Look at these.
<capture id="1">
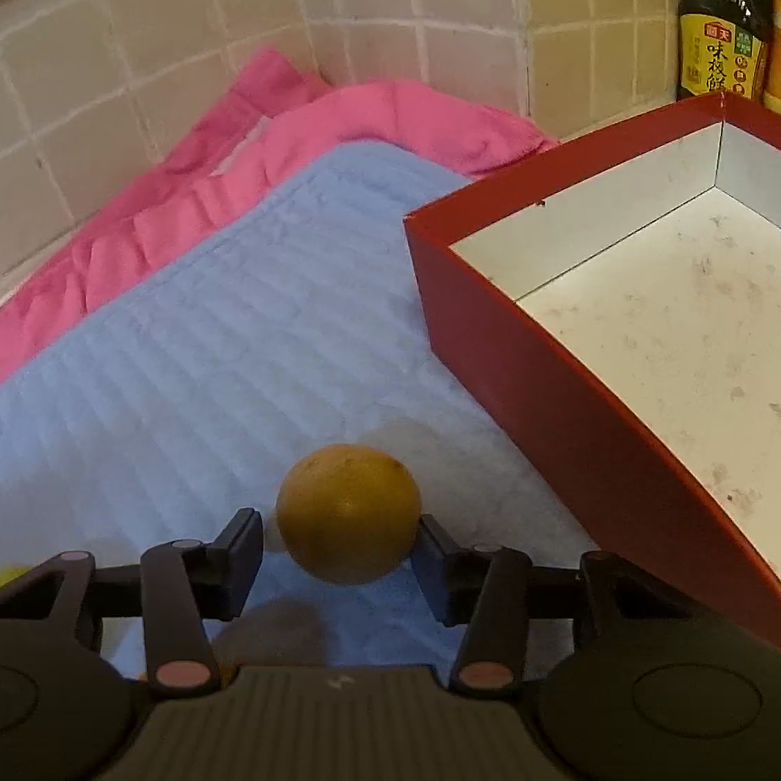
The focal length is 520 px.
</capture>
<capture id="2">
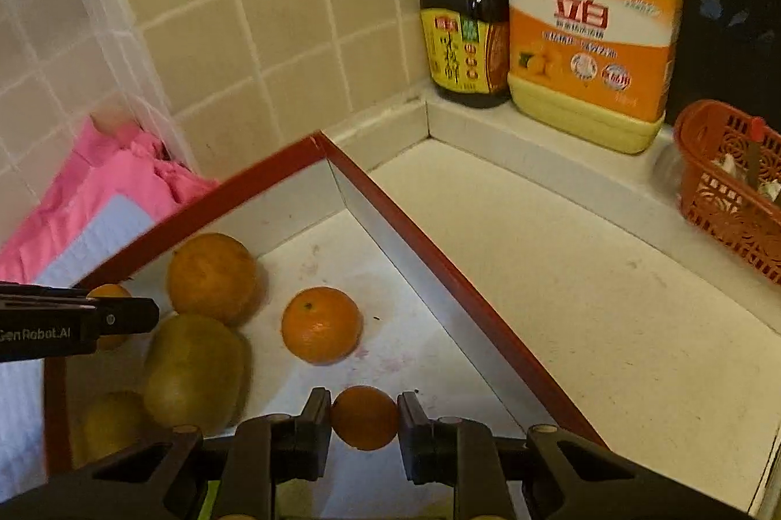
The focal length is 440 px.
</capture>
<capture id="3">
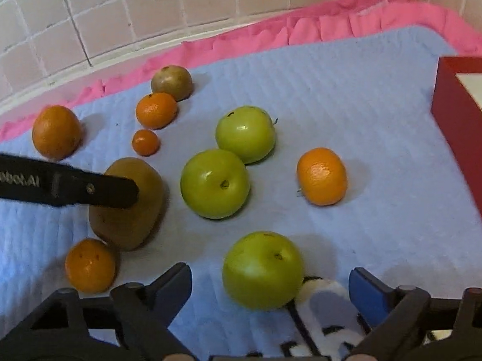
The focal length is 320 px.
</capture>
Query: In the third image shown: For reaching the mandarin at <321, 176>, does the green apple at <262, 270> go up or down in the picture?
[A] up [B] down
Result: A
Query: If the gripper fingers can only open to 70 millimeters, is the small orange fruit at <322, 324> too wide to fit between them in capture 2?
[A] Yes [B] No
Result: B
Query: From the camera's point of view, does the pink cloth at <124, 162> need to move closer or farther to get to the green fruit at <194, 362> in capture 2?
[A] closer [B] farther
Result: A
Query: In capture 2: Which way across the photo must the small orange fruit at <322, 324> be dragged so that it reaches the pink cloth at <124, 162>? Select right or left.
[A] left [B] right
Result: A
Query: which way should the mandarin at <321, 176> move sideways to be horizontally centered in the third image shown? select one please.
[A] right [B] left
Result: B
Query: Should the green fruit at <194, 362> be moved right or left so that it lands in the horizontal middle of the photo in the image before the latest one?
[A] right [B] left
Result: A
